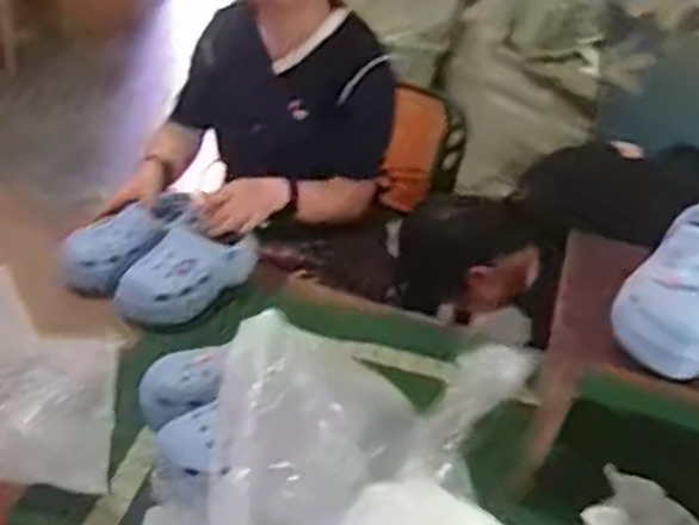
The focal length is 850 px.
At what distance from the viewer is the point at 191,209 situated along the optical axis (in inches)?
55.14

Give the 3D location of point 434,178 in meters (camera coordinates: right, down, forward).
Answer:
(0.178, -0.178, 1.850)

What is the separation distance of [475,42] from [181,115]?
1313 mm

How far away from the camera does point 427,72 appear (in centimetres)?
276.9

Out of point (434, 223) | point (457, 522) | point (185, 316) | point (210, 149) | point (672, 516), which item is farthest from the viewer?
point (210, 149)

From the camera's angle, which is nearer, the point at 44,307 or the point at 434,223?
the point at 44,307

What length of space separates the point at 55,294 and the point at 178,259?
23.9 centimetres

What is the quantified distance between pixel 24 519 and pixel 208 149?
940 millimetres

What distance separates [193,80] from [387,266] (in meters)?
0.53

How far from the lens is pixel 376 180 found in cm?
166.3

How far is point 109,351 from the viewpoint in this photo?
3.962 feet

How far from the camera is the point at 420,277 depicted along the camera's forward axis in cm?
161.6

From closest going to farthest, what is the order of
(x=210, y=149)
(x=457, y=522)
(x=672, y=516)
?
(x=457, y=522)
(x=672, y=516)
(x=210, y=149)

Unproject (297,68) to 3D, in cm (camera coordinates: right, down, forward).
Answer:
(-10.1, -36.2, 160.4)

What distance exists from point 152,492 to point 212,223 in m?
0.50

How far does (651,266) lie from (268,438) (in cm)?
48.1

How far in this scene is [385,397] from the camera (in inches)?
48.10

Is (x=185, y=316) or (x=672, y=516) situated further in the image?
(x=185, y=316)

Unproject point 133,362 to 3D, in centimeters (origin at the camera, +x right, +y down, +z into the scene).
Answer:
(-31.7, 14.6, 120.8)

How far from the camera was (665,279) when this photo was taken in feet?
3.17

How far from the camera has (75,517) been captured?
100.6cm

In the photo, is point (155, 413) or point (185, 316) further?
point (185, 316)

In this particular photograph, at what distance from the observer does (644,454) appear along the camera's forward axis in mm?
1123
